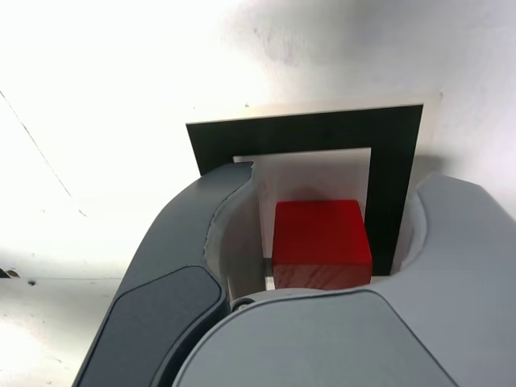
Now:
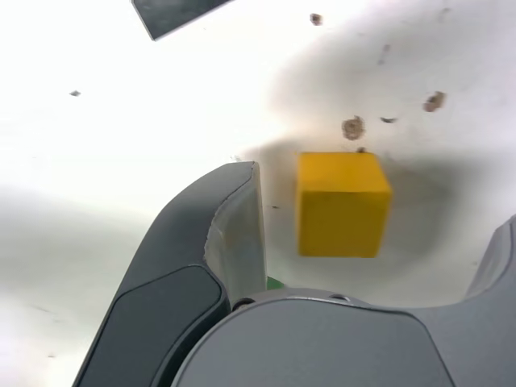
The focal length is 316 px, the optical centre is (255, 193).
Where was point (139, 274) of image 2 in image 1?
on the gripper
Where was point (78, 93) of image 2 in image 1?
hidden
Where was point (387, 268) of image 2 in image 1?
out of view
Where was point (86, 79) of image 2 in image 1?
hidden
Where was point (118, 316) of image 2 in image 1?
on the gripper
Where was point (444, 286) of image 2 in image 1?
out of view
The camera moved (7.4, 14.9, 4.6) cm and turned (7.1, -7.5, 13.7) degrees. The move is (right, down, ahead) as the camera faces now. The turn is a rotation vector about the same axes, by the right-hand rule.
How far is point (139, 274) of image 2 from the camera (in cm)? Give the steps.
Match in image 1: it moves with the camera, so can't triangulate
Estimated depth ~ 7.6 cm
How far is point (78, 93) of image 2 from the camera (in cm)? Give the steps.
Match in image 1: hidden, so can't triangulate
Estimated depth ~ 16.4 cm
